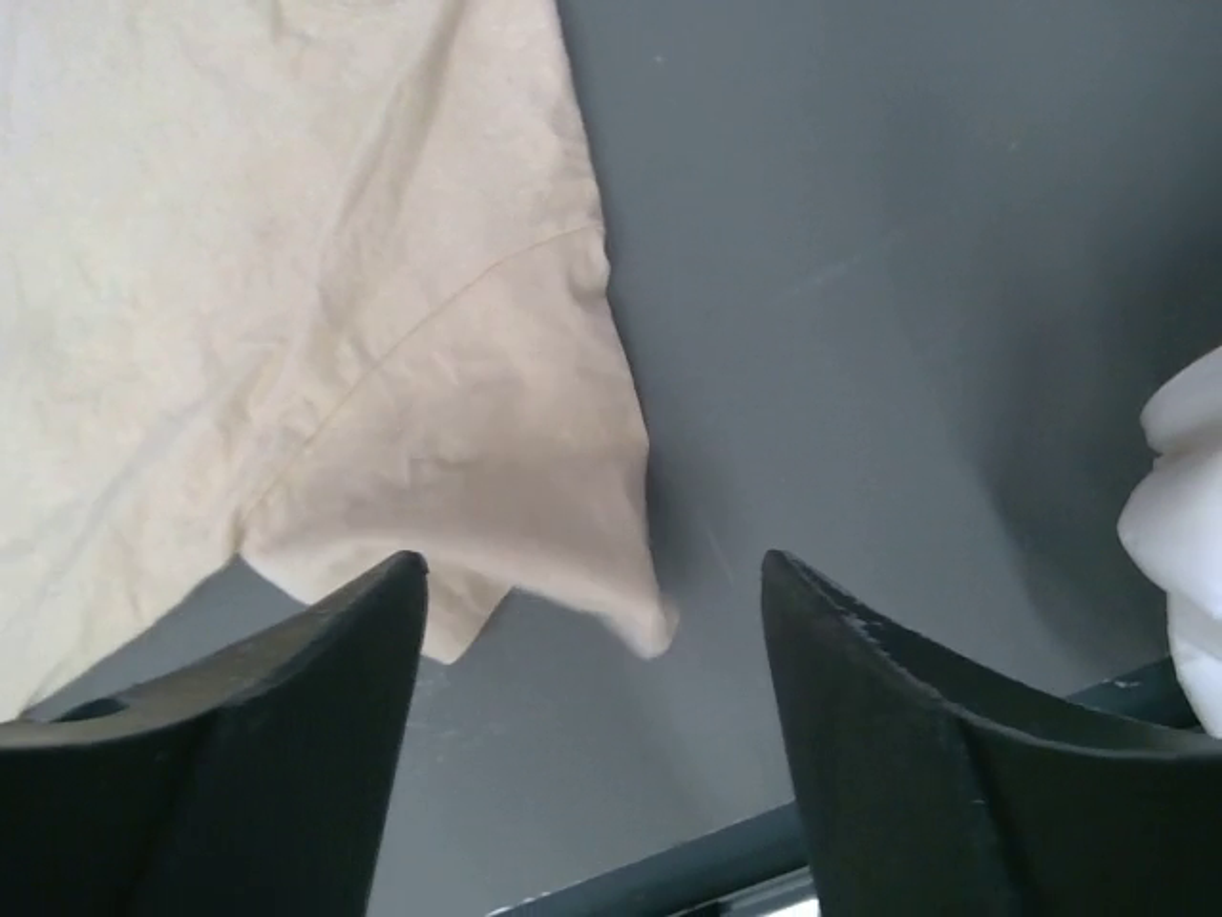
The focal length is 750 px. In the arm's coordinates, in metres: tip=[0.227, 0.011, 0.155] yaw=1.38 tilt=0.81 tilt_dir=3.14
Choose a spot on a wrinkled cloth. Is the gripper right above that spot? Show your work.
Wrinkled cloth: pixel (1173, 514)
Where the gripper would land: (670, 488)
Offset right in the image ≈ 0.139 m
Offset up in the image ≈ 0.004 m
Image right, in the arm's axes = (cos(yaw), sin(yaw)) = (cos(1.38), sin(1.38)) = (0.190, 0.982)
Image up, in the arm's axes = (-sin(yaw), cos(yaw)) = (-0.982, 0.190)
Move = offset right × image right + offset up × image up = 0.139 × (0.190, 0.982) + 0.004 × (-0.982, 0.190) = (0.022, 0.137) m
Goal = tip + move = (0.227, 0.011) + (0.022, 0.137) = (0.249, 0.148) m
Distance to move = √(0.022² + 0.137²) = 0.139 m
Lined up (within 0.02 m)? 0.139 ≥ 0.02, so no
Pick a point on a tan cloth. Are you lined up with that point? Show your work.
Tan cloth: pixel (312, 344)
Where the gripper would land: (670, 488)
Offset right in the image ≈ -0.146 m
Offset up in the image ≈ 0.056 m
Image right, in the arm's axes = (cos(yaw), sin(yaw)) = (cos(1.38), sin(1.38)) = (0.190, 0.982)
Image up, in the arm's axes = (-sin(yaw), cos(yaw)) = (-0.982, 0.190)
Move = offset right × image right + offset up × image up = -0.146 × (0.190, 0.982) + 0.056 × (-0.982, 0.190) = (-0.083, -0.133) m
Goal = tip + move = (0.227, 0.011) + (-0.083, -0.133) = (0.144, -0.122) m
Distance to move = √((-0.083)² + (-0.133)²) = 0.157 m
Lined up (within 0.02 m)? 0.157 ≥ 0.02, so no
